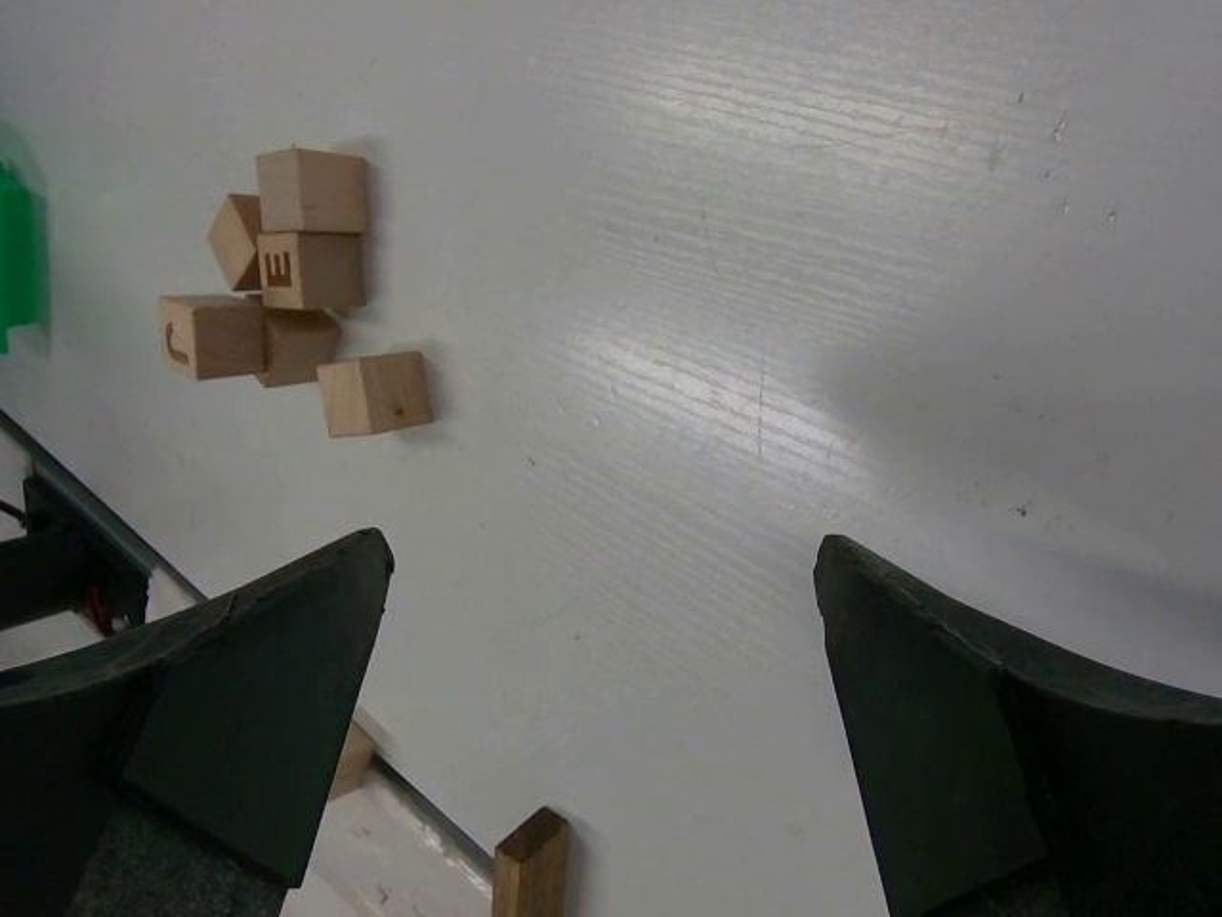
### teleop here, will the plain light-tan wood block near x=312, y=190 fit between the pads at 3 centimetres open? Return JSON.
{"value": false}

